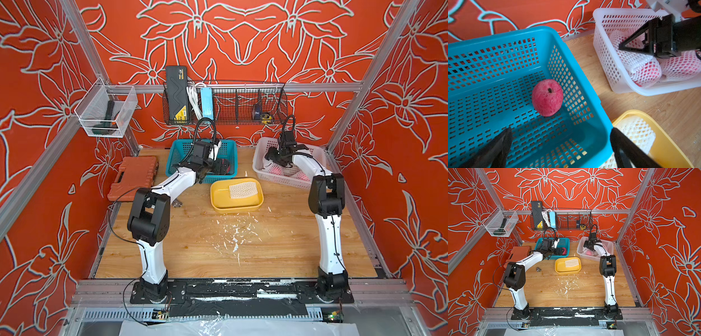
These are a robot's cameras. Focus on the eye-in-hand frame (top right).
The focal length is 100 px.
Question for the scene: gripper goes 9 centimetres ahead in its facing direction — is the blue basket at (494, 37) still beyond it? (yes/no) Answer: Yes.
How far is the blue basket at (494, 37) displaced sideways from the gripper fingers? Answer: 0.133 metres to the left.
